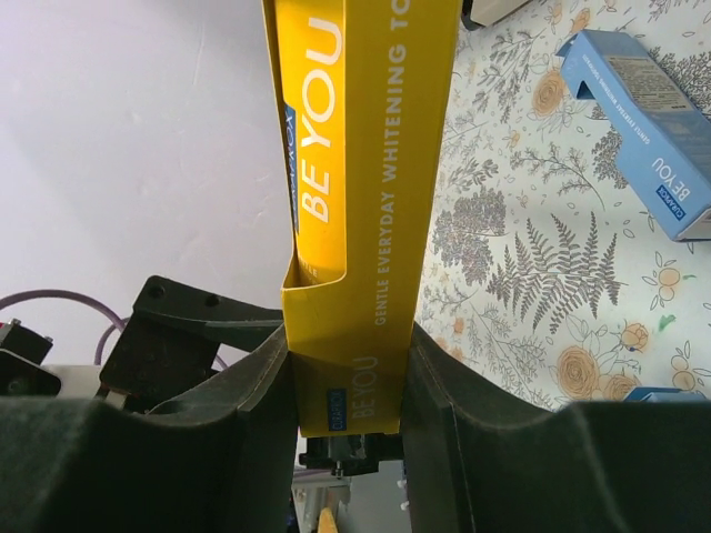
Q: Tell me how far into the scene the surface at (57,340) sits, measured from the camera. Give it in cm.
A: 70.8 centimetres
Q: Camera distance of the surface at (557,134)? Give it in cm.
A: 36.3 centimetres
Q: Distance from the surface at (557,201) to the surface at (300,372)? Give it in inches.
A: 12.4 inches
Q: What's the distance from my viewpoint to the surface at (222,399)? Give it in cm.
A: 8.0 centimetres
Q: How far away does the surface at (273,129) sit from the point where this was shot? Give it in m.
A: 0.728 metres
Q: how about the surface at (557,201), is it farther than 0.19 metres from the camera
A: yes
